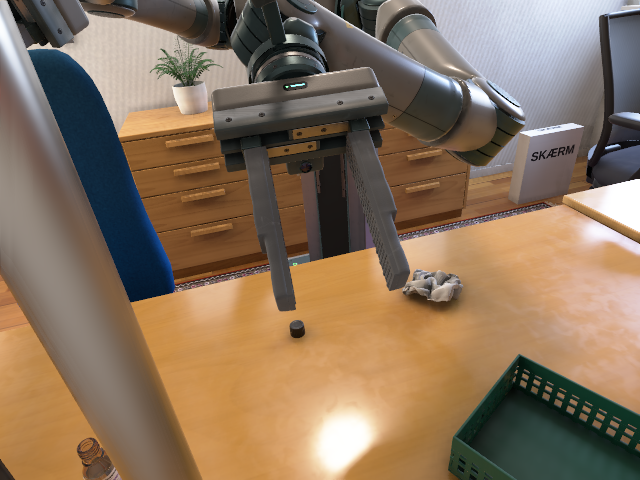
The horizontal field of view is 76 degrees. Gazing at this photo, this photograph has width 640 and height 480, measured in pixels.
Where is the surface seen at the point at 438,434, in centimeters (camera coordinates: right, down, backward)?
(13.9, 22.7, -47.8)

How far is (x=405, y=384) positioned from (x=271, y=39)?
17.31 inches

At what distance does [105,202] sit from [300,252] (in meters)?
1.43

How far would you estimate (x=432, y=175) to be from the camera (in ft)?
7.16

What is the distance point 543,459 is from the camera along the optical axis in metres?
0.44

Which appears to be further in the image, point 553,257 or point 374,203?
point 553,257

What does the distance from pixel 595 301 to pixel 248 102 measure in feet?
2.07

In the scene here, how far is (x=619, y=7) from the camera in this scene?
2542 mm

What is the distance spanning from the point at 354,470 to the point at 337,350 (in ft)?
0.58

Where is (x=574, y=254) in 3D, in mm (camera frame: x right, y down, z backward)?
(473, 27, -759)

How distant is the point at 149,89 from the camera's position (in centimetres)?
203.8

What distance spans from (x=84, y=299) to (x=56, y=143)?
1.19 inches

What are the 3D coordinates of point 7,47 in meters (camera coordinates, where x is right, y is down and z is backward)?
(-0.048, -0.029, -0.062)

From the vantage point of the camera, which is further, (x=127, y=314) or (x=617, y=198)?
(x=617, y=198)

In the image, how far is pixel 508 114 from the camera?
1.762 feet

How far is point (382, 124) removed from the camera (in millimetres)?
321

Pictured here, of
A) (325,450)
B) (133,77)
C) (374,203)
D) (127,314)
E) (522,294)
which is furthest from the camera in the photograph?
(133,77)

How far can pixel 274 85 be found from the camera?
1.025 feet

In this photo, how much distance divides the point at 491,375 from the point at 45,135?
1.909ft

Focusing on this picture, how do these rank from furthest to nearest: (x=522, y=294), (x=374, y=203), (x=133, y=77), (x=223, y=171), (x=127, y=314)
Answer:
(x=133, y=77) → (x=223, y=171) → (x=522, y=294) → (x=374, y=203) → (x=127, y=314)

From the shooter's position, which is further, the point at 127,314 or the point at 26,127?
the point at 127,314

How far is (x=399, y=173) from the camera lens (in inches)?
83.49

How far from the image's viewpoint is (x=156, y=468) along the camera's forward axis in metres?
0.11
